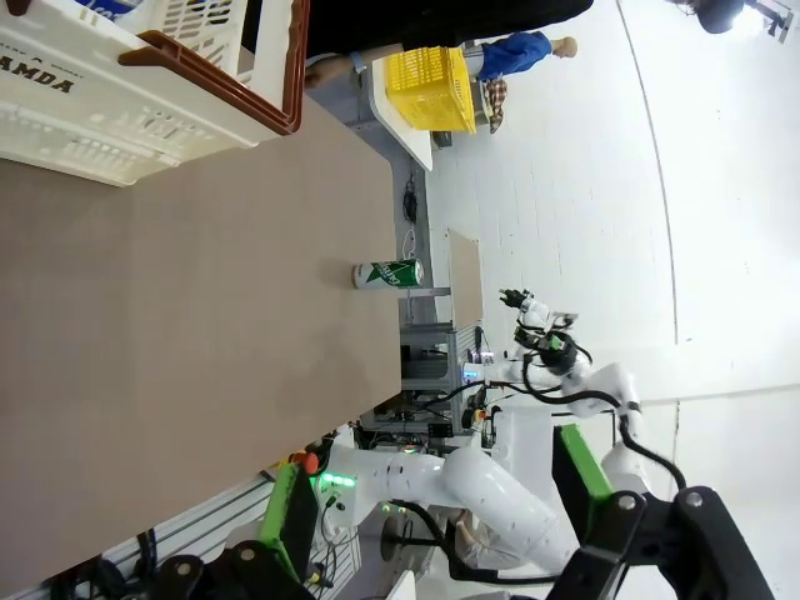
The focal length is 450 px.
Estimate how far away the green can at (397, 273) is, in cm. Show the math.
Actual span ~ 14.0 cm
Edges: (353, 275), (422, 272)
Span in the image = sqrt((422 - 353)**2 + (275 - 272)**2) = 69 px
Depth = focal length * actual span / span in the image = 450 * 14.0 / 69 = 91.3 cm
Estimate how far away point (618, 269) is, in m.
4.054
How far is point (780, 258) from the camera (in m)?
3.281
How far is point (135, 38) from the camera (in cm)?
17.1
